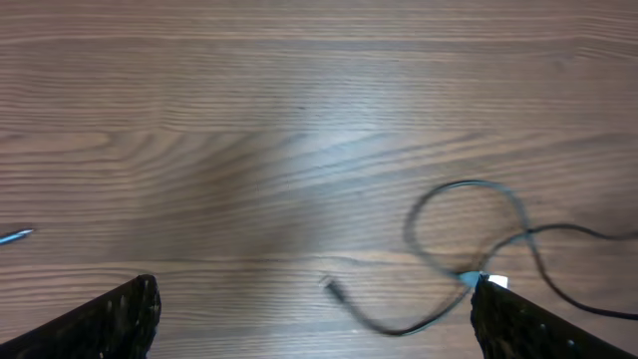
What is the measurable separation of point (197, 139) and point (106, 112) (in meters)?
0.09

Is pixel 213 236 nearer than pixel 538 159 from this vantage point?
Yes

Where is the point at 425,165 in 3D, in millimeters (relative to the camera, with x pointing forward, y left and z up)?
(334, -108, 15)

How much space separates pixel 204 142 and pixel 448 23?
0.898 feet

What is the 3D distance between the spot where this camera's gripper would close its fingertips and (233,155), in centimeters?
24.2

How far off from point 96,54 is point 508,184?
1.414 ft

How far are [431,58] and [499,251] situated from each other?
0.713ft

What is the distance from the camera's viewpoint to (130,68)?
0.30 meters

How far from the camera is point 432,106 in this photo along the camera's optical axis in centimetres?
33.3

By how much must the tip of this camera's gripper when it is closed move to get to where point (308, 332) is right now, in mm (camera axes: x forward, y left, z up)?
(233, 11, -121)

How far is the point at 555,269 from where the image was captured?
1.157 feet

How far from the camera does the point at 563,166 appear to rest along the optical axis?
0.35m

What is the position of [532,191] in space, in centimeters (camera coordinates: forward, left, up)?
(34.7, -22.9, -1.3)

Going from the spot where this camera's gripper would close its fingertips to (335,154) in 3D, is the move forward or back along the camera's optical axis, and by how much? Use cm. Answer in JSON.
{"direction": "forward", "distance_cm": 22.9}

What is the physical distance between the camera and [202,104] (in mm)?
310

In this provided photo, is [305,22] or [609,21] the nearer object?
[305,22]

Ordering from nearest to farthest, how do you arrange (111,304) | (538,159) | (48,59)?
(111,304) < (48,59) < (538,159)

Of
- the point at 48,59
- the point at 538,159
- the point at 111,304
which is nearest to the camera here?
the point at 111,304

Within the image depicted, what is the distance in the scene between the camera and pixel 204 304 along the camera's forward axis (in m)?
0.32

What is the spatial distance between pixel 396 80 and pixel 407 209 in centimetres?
13.3

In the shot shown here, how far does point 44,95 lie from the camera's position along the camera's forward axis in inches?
11.66

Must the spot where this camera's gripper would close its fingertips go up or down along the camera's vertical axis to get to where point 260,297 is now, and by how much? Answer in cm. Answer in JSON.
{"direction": "down", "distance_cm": 8.3}

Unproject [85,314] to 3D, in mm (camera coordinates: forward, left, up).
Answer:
(68, 50, -29)

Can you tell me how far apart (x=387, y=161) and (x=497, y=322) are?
0.26 m

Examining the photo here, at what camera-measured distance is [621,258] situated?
36.0 cm

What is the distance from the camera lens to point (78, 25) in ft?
0.97

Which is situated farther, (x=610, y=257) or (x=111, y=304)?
(x=610, y=257)
